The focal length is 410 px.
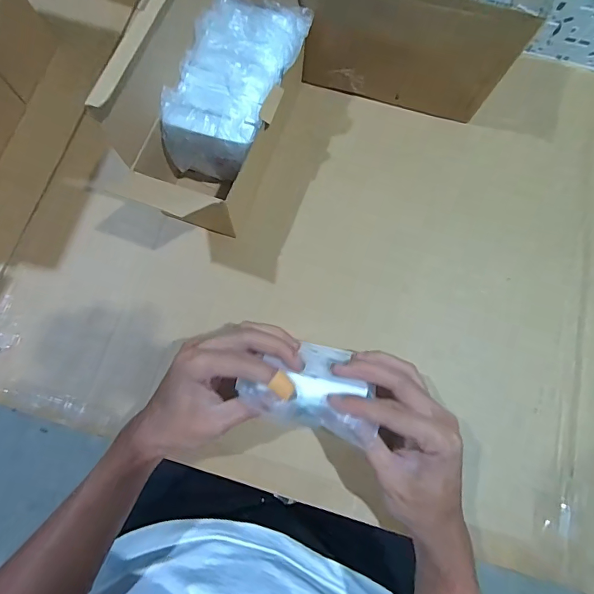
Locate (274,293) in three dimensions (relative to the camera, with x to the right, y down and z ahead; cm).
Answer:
(-2.7, -0.7, 46.1)

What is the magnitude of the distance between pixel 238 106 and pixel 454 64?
236mm

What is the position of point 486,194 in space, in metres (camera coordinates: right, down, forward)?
(0.211, -0.117, 0.456)

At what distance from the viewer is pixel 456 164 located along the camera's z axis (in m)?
0.463

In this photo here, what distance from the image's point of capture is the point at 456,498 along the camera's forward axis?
0.317 metres

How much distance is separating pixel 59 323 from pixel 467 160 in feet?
1.583

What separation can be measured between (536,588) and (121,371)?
118.2cm

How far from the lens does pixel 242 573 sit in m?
0.401

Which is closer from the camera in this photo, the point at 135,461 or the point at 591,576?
the point at 135,461

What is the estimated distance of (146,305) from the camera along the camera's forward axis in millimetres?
425

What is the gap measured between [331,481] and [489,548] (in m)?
0.150

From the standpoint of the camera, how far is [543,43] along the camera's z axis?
0.479 metres

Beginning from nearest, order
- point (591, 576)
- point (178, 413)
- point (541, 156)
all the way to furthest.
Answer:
point (178, 413)
point (591, 576)
point (541, 156)

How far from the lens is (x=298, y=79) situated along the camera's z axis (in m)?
0.472

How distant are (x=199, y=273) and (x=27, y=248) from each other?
187 millimetres

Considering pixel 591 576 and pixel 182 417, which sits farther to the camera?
pixel 591 576

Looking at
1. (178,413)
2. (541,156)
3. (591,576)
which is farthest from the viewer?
(541,156)

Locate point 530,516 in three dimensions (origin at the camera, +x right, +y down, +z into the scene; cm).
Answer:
(21.0, 19.6, 39.6)

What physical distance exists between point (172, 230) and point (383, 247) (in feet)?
0.780

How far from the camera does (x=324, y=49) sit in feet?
1.435

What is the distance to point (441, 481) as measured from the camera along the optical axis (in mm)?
305

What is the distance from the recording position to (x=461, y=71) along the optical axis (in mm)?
415
